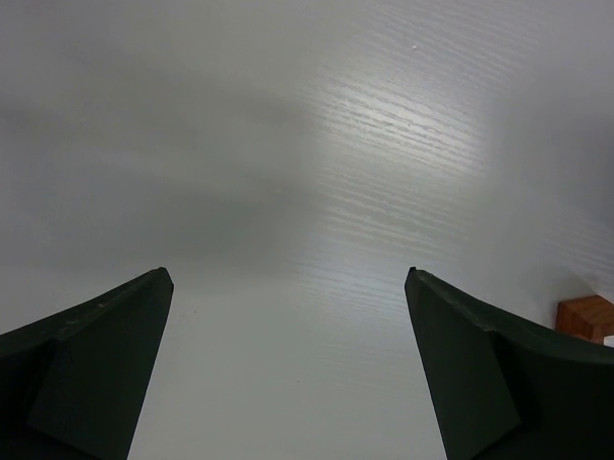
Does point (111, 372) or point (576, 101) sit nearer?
point (111, 372)

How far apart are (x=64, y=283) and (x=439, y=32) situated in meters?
0.241

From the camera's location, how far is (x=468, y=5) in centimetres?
19.3

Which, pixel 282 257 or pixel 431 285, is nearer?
pixel 431 285

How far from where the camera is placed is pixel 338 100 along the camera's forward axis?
20.2 centimetres

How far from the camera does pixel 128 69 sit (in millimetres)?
186

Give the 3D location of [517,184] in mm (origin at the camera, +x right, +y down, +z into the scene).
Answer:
(123, -27, 230)

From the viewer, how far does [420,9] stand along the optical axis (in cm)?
19.2

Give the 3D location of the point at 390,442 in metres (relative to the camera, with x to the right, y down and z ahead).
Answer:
(0.062, 0.157, 0.291)

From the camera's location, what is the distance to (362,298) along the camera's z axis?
245 mm

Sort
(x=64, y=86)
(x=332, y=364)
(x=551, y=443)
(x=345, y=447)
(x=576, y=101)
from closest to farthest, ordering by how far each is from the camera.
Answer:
(x=551, y=443) < (x=64, y=86) < (x=576, y=101) < (x=332, y=364) < (x=345, y=447)

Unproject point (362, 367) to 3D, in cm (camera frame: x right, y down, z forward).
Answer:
(3.7, 9.2, 26.4)

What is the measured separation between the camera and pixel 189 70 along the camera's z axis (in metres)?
0.190

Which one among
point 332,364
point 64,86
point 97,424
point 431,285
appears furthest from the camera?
point 332,364

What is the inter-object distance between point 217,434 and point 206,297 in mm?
107

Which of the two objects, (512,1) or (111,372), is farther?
(512,1)

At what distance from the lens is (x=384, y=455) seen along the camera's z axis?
29.5 centimetres

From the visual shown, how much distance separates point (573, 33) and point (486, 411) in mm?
209

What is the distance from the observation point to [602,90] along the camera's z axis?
0.710 feet

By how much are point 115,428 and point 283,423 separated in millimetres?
190

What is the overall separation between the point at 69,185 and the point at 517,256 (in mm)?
261

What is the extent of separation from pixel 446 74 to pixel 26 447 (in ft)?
0.712

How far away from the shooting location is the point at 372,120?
0.683 feet
